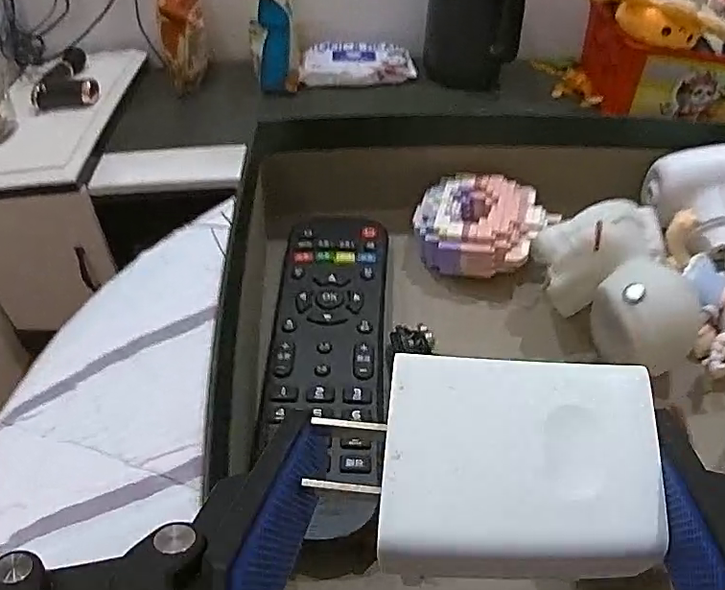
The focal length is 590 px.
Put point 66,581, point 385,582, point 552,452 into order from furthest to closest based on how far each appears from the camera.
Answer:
point 385,582 > point 552,452 > point 66,581

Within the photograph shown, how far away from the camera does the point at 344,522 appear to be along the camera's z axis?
172 mm

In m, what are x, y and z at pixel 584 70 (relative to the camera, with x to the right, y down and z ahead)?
(0.404, -0.422, 0.992)

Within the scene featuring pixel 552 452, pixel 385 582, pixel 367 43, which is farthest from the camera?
pixel 367 43

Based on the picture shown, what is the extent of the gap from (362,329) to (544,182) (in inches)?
4.76

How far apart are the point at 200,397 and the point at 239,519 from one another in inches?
5.76

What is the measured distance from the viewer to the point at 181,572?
7.3 cm

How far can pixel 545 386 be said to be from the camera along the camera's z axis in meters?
0.10

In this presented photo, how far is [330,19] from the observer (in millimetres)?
994

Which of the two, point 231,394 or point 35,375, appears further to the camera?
point 35,375

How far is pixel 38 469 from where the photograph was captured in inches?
7.91

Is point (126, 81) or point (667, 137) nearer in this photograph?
point (667, 137)

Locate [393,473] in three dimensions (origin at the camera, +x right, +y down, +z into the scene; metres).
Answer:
(0.005, 0.030, 0.095)

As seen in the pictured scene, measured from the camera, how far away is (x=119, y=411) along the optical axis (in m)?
0.22

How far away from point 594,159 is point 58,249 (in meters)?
0.88

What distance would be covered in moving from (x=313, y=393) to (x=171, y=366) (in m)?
0.07

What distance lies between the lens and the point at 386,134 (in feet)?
0.84

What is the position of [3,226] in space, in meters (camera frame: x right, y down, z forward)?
(-0.597, -0.100, 0.838)

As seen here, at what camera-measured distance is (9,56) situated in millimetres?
949

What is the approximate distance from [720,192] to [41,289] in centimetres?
104.1

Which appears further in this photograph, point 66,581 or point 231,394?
point 231,394

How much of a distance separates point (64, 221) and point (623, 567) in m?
0.92

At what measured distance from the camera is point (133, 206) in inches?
33.45
